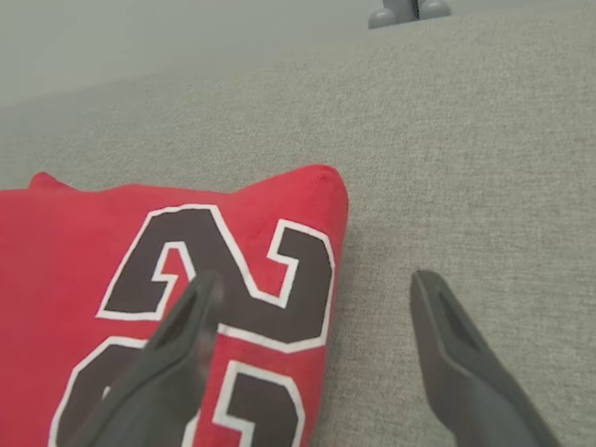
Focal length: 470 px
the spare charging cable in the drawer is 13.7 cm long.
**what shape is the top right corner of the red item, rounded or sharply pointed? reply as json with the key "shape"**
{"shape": "rounded"}

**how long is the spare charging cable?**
the spare charging cable is 13.7 cm long.

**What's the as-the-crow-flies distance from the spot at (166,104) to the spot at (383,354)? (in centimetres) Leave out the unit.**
27.3

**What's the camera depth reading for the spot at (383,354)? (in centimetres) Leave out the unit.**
14.7

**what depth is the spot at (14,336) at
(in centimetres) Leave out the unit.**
16.9

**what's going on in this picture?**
a robot gripper is over a grey surface where a red fabric item with a black and white pattern is lying.

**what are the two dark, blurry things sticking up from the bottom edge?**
gripper fingers

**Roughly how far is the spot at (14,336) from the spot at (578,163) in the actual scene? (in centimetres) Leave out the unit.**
21.8

